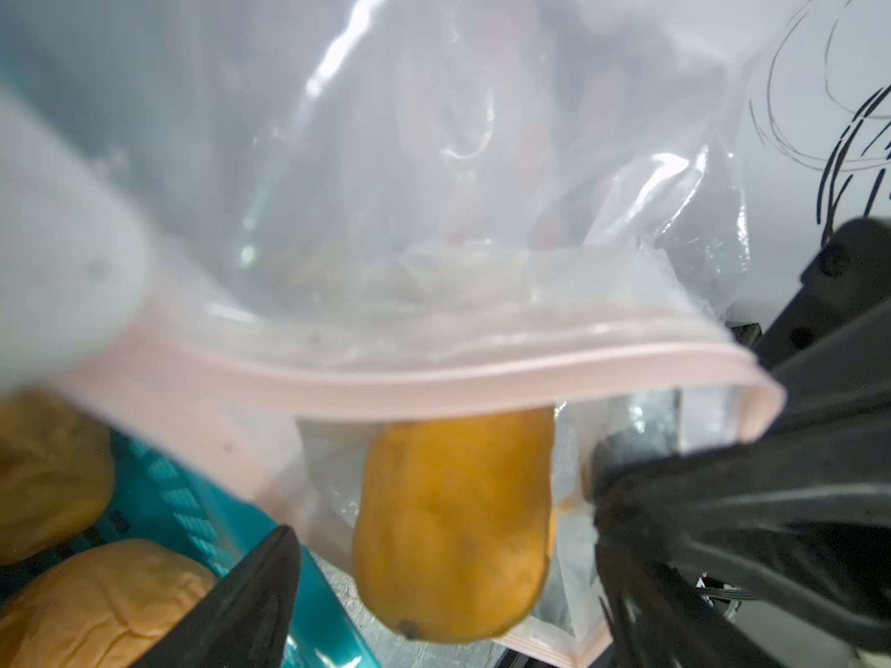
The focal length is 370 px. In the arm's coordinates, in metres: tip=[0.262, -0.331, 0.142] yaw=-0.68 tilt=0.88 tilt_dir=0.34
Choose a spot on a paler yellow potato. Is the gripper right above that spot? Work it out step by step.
Paler yellow potato: at (90, 615)
Spot straight below the gripper: (445, 548)
Error right in the image ≈ -0.077 m
Error up in the image ≈ -0.025 m
Image right, in the arm's axes = (cos(yaw), sin(yaw)) = (cos(-0.68), sin(-0.68)) = (0.778, -0.629)
Image up, in the arm's axes = (-sin(yaw), cos(yaw)) = (0.629, 0.778)
Move = error right · image right + error up · image up = -0.077 · (0.778, -0.629) + (-0.025) · (0.629, 0.778) = (-0.076, 0.029) m
Goal = tip + move = (0.262, -0.331) + (-0.076, 0.029) = (0.186, -0.302) m
Distance to move = √((-0.076)² + 0.029²) = 0.081 m
Lined up (within 0.02 m)? 0.081 ≥ 0.02, so no
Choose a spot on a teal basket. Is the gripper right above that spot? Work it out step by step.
Teal basket: at (165, 506)
Spot straight below the gripper: (445, 548)
Error right in the image ≈ -0.064 m
Error up in the image ≈ -0.002 m
Image right, in the arm's axes = (cos(yaw), sin(yaw)) = (cos(-0.68), sin(-0.68)) = (0.778, -0.629)
Image up, in the arm's axes = (-sin(yaw), cos(yaw)) = (0.629, 0.778)
Move = error right · image right + error up · image up = -0.064 · (0.778, -0.629) + (-0.002) · (0.629, 0.778) = (-0.051, 0.039) m
Goal = tip + move = (0.262, -0.331) + (-0.051, 0.039) = (0.211, -0.292) m
Distance to move = √((-0.051)² + 0.039²) = 0.064 m
Lined up (within 0.02 m)? 0.064 ≥ 0.02, so no
